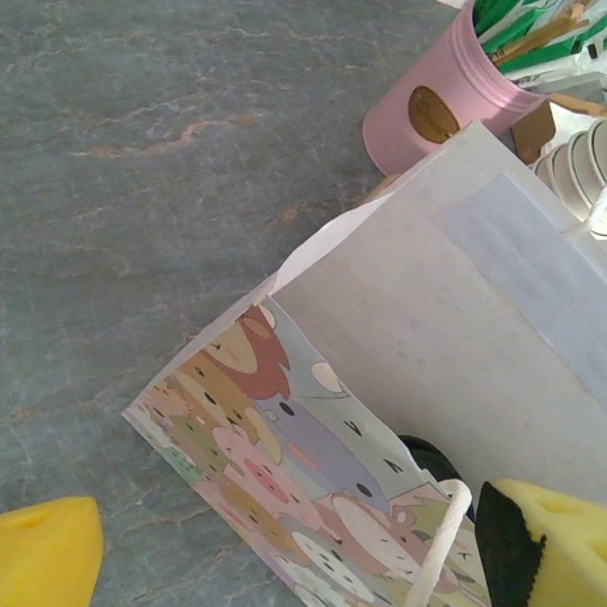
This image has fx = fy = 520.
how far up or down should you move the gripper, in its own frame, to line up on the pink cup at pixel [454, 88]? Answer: Up: 0.057 m
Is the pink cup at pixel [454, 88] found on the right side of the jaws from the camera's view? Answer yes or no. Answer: Yes
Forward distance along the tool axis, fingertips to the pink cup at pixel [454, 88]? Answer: ~0.401 m
